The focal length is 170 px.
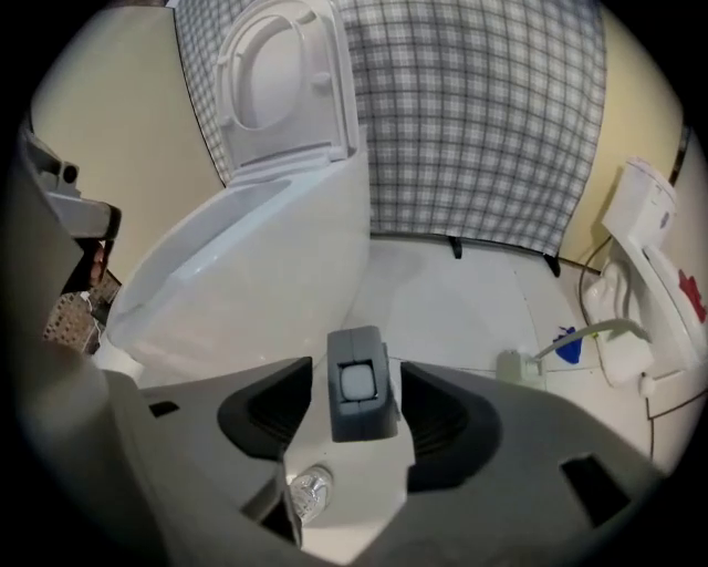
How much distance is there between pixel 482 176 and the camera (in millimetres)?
458

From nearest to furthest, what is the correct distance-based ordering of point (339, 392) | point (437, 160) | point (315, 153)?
point (339, 392) → point (315, 153) → point (437, 160)

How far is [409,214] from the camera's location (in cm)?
66.6

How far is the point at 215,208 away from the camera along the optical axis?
0.323m

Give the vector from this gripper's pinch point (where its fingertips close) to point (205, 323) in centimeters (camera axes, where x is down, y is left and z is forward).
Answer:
(-1.3, 13.3, 1.8)

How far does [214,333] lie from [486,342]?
0.638m

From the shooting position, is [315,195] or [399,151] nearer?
[315,195]

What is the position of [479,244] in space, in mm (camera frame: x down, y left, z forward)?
(-184, -617, 701)

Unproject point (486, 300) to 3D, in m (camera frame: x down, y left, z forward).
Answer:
(0.069, -0.480, 0.514)

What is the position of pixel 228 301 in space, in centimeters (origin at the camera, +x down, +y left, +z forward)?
(2.0, 12.7, 14.5)

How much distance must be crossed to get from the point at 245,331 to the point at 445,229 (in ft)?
2.561

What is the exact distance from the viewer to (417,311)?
0.532m

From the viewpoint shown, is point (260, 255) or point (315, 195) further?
point (315, 195)

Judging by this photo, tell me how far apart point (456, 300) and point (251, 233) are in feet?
2.016

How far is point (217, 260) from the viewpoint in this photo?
126 mm

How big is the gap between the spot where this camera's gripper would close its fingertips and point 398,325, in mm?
440

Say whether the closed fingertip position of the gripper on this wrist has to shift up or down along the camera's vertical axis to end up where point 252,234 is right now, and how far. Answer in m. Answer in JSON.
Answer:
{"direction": "up", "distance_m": 0.102}

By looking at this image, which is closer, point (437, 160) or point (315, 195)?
point (315, 195)

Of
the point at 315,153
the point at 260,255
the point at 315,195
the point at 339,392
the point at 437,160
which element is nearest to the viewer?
the point at 339,392

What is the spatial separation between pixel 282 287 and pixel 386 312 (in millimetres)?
398

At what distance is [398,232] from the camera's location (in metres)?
0.748

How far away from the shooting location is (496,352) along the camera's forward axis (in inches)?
15.64

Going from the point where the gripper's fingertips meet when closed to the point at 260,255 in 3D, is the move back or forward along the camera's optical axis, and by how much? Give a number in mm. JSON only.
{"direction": "forward", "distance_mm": 64}

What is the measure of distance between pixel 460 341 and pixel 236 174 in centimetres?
82.8

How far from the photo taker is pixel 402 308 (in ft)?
1.800

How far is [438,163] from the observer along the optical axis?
0.481 meters

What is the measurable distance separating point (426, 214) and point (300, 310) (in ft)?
2.081
